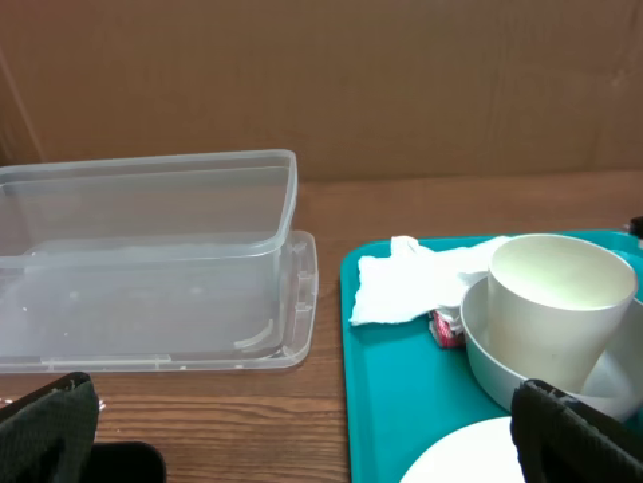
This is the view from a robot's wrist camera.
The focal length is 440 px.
If you measured from the camera, would the spot at (206,227) or the spot at (410,326) be closer? -> the spot at (410,326)
How far does the camera sit from the spot at (442,44)? -> 52.5 cm
The spot at (540,231) is how far from the camera? -> 46.8 cm
Where along the depth axis is the spot at (391,27), counting from the camera? -> 51.7 cm
Say the depth of the spot at (79,52). -> 55.6 cm
Quick one: depth of the spot at (210,57)? -> 54.9 cm
